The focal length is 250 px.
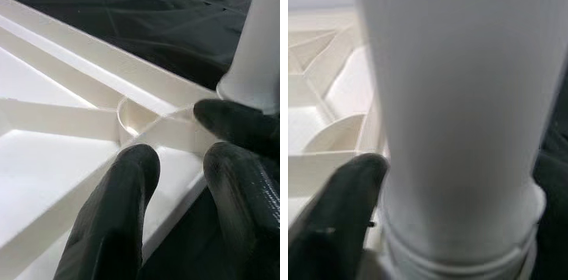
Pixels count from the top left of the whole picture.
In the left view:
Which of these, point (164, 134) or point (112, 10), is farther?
point (112, 10)

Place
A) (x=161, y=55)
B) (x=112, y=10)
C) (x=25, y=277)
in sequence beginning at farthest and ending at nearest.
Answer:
(x=112, y=10), (x=161, y=55), (x=25, y=277)

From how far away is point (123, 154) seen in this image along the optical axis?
0.09m

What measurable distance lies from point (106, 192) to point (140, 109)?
0.14 metres

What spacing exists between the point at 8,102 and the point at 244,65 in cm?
17.5

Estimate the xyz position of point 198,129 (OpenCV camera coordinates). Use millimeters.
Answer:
(45, -8, 186)

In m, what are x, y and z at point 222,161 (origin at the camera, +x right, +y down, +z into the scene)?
(0.026, 0.007, 0.076)

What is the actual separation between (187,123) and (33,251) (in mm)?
131

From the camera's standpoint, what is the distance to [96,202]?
64 mm

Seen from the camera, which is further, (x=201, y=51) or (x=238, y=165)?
(x=201, y=51)

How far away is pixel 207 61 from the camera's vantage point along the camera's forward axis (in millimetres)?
269

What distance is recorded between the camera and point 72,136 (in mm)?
202

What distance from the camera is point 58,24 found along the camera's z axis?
0.881 ft

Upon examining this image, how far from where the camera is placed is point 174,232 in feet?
0.46

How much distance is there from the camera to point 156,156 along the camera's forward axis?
0.10 metres

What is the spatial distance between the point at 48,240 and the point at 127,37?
0.837ft

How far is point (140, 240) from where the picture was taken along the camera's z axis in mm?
64
